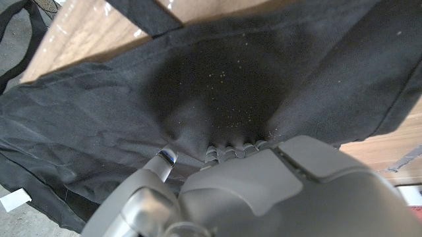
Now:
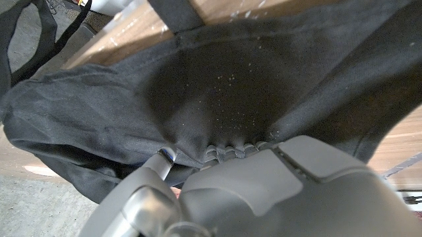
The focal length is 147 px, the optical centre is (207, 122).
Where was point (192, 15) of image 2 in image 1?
moved
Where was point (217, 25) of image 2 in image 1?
moved
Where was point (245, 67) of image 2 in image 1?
moved
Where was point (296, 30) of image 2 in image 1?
moved
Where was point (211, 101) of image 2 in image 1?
moved
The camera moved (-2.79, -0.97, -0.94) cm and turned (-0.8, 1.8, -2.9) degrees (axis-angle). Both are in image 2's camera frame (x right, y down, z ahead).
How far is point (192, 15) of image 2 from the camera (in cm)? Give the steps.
In image 1: it moved, so can't triangulate
Depth ~ 7.2 cm
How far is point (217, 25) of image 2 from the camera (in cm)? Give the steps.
In image 1: it moved, so can't triangulate
Depth ~ 7.1 cm
